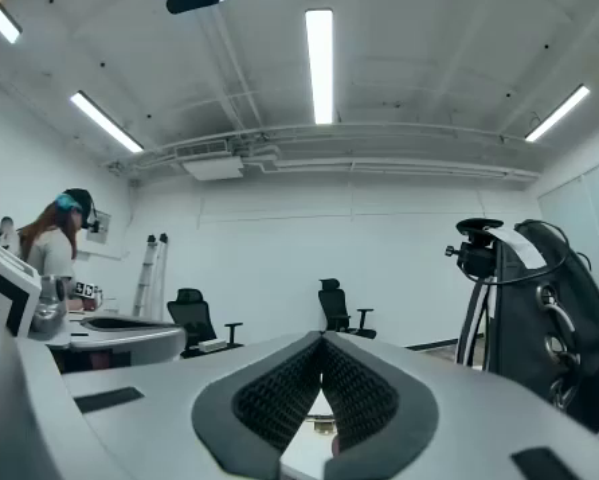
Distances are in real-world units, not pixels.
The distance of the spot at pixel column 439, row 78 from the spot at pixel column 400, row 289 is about 3.07 m.
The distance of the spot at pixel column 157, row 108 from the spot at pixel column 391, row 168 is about 3.57 m.
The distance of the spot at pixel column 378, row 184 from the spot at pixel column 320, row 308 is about 2.10 m.
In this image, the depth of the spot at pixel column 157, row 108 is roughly 2.38 m.
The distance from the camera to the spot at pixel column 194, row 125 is 2.82 m.
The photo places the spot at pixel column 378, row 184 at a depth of 3.02 m.
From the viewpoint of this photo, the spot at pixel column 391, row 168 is 2.63 m away.
